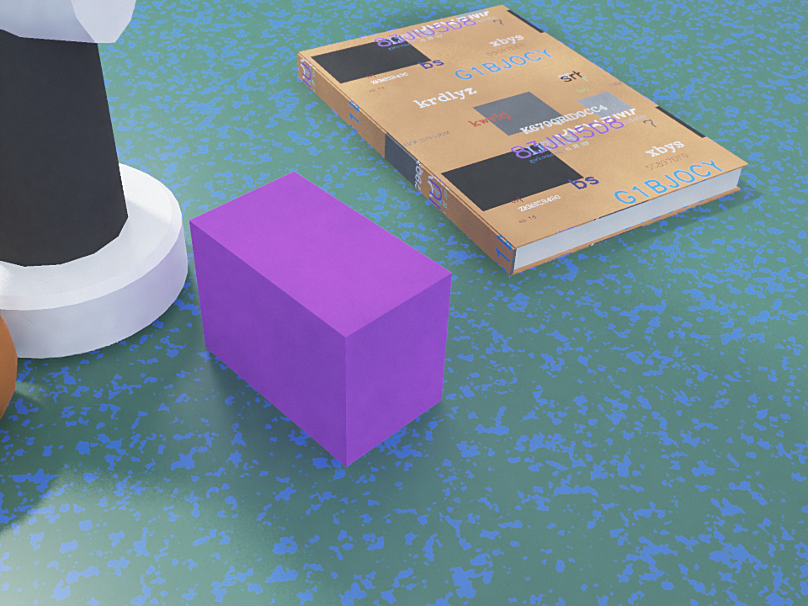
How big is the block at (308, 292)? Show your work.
True span ~ 12.1 cm
Edge pixels: (211, 210), (437, 402)
Span in pixels = sqrt((437 - 211)**2 + (402 - 210)**2) = 297 px
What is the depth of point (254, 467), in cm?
38.8
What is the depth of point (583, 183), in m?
0.518
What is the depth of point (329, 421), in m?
0.382
